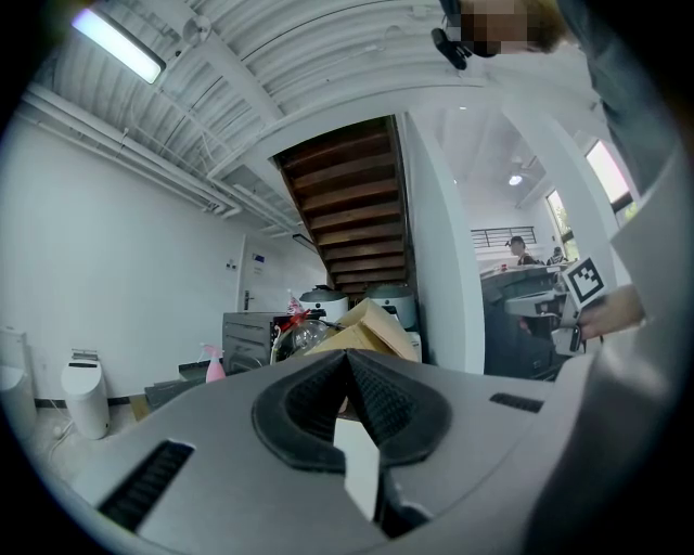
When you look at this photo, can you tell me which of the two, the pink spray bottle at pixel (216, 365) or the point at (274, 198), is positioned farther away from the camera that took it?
The point at (274, 198).
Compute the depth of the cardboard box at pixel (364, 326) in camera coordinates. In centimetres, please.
53.2 cm.
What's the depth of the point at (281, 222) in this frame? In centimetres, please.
265.4 cm.
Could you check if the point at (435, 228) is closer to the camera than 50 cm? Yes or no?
No.
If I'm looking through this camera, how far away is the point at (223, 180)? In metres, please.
1.663 m.
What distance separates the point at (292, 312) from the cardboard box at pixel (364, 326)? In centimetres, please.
82.4 cm.
